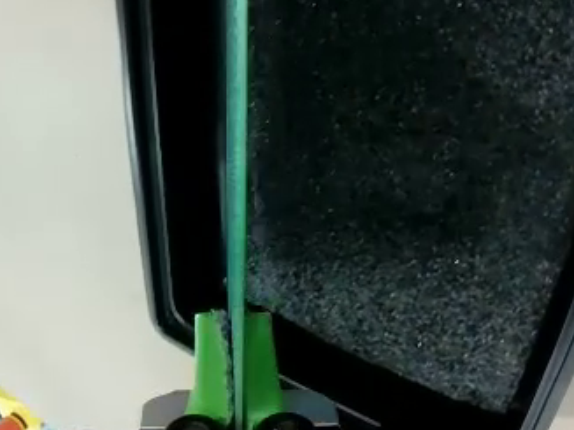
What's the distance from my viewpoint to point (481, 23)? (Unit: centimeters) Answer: Point (481, 23) sits about 13.1 centimeters away.
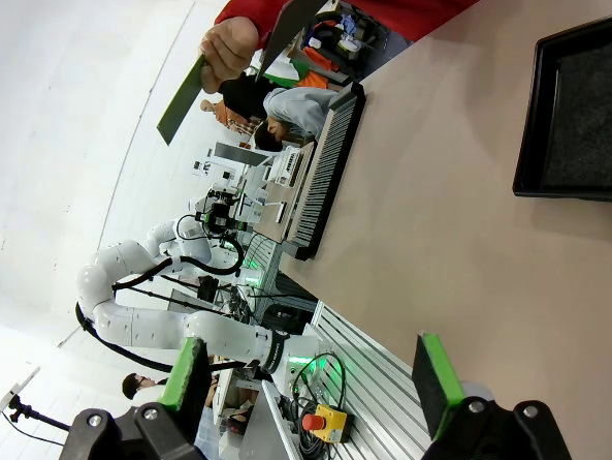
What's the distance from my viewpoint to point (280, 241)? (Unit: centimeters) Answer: Point (280, 241) sits about 209.6 centimeters away.
